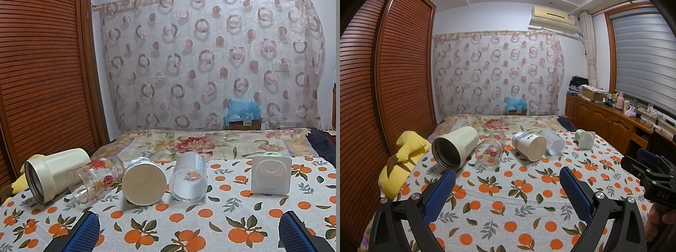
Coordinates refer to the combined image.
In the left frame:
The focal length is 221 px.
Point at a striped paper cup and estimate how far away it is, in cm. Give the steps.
Position in the image: (144, 181)
Edges: (124, 174), (165, 191)
Apparent size = sqrt((165 - 124)**2 + (191 - 174)**2) = 44 px
Physical size ~ 7.0 cm
Depth = focal length * physical size / apparent size = 221 * 7.0 / 44 = 35.2 cm
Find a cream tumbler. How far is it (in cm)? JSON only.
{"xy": [54, 174], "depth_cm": 36.0}
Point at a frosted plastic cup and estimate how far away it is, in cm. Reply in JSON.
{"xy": [189, 178], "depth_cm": 33.4}
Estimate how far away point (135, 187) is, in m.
0.333
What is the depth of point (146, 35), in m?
2.054
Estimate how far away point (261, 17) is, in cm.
178.1
